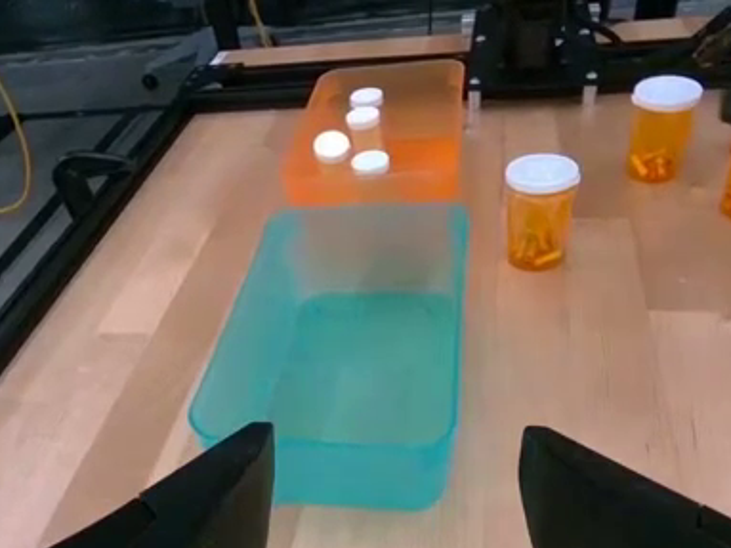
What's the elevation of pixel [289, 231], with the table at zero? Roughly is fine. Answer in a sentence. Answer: Its height is 6 cm.
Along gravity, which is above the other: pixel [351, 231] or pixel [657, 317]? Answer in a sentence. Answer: Pixel [351, 231] is higher.
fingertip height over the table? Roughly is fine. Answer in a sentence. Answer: The drop is 20 cm.
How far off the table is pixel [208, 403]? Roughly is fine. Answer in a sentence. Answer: Its height is 5 cm.
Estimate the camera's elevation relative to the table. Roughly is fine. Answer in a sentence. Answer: The camera is at 29 cm.
